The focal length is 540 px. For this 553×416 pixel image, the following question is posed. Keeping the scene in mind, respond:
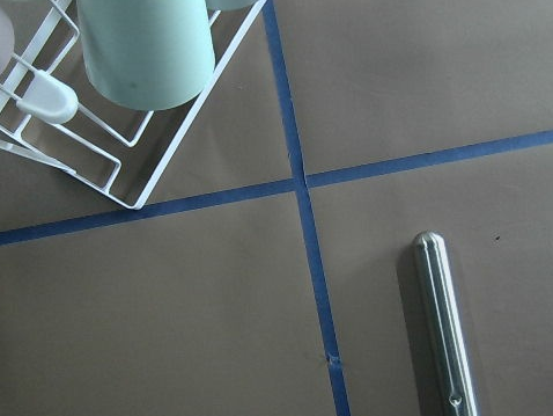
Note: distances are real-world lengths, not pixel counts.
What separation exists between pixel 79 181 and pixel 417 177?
0.252m

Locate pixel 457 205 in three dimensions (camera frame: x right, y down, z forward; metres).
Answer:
(0.135, -0.002, 0.396)

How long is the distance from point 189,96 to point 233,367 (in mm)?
199

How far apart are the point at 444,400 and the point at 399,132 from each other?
0.645 ft

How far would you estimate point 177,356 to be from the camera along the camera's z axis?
39.7cm

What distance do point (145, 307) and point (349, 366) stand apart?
15.8cm

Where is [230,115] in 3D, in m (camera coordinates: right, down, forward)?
(-0.034, -0.069, 0.409)

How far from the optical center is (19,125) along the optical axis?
1.356 feet

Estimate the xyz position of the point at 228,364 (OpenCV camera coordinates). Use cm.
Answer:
(-3.5, 11.5, 39.4)

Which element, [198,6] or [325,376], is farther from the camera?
[325,376]

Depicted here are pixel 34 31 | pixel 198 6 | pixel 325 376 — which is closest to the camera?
pixel 198 6

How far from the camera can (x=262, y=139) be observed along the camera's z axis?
40.7 cm

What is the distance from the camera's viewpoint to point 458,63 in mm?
404

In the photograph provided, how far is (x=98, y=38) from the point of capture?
0.932 feet

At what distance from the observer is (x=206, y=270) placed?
401 mm

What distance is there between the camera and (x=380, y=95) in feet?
1.328

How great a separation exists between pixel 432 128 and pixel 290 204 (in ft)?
0.393

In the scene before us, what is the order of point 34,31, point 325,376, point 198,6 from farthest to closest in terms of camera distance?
1. point 34,31
2. point 325,376
3. point 198,6

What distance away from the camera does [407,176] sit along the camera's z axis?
39.9cm

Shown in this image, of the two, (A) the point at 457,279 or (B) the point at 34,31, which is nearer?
(A) the point at 457,279

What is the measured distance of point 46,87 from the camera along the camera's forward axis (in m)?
0.254

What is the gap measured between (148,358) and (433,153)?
26.1 cm
